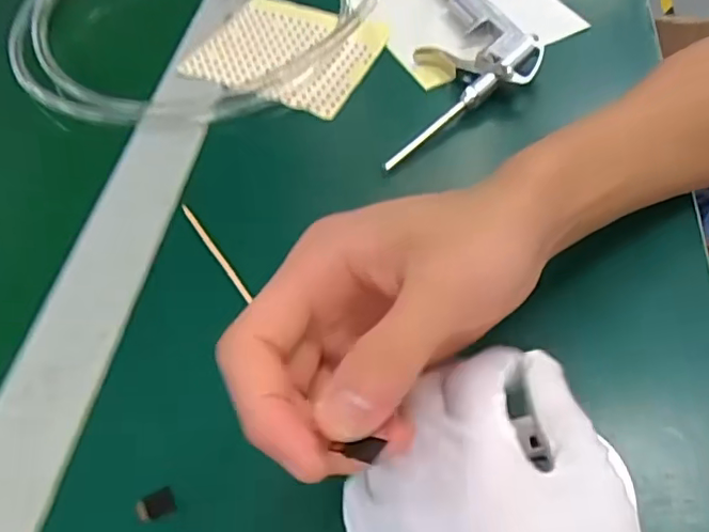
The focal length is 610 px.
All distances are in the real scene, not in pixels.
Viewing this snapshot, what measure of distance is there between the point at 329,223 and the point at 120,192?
199 millimetres

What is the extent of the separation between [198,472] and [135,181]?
179mm

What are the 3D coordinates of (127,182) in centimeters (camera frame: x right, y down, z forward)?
(-12.2, -4.7, 37.6)

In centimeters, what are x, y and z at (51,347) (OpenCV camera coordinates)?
(-13.6, 3.8, 31.8)

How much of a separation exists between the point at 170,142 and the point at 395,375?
26.6cm

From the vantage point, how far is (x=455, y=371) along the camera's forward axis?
0.726 ft

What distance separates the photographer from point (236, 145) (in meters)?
0.397

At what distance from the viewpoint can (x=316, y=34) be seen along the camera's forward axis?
17.86 inches

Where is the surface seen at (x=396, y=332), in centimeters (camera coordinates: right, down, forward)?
(1.4, 2.0, 18.5)

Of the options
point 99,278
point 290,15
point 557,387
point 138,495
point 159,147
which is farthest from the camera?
point 290,15

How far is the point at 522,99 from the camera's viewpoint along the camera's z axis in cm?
40.8

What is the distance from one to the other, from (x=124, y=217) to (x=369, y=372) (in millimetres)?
223

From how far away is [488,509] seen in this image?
0.621 ft

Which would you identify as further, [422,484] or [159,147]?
[159,147]

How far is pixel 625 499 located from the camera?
7.88 inches

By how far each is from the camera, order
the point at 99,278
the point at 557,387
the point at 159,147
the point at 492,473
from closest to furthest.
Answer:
the point at 492,473, the point at 557,387, the point at 99,278, the point at 159,147

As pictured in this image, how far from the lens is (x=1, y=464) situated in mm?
289

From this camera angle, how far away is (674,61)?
31.7 centimetres

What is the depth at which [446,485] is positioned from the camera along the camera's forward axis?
0.646 feet

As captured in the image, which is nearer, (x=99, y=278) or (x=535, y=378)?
(x=535, y=378)

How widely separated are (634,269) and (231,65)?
11.83 inches

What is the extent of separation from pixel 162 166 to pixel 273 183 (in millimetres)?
61

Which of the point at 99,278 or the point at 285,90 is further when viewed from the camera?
the point at 285,90
